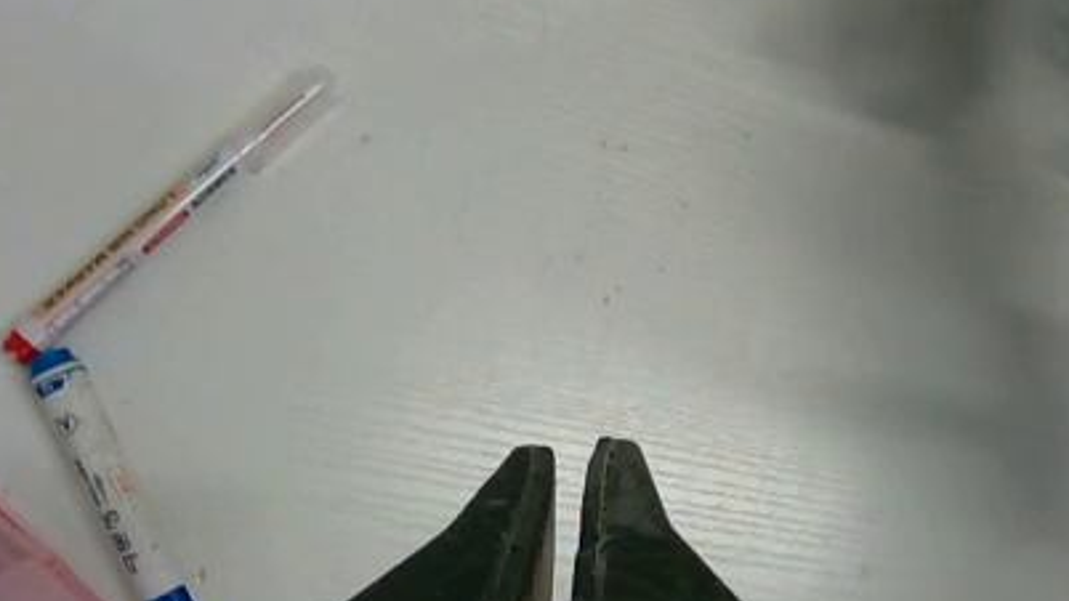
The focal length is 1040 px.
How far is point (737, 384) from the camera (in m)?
0.388
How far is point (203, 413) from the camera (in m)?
0.328
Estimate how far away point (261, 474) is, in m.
0.332
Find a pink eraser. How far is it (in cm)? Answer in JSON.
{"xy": [14, 581], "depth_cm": 29.6}
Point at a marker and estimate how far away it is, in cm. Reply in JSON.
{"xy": [299, 107], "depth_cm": 35.0}
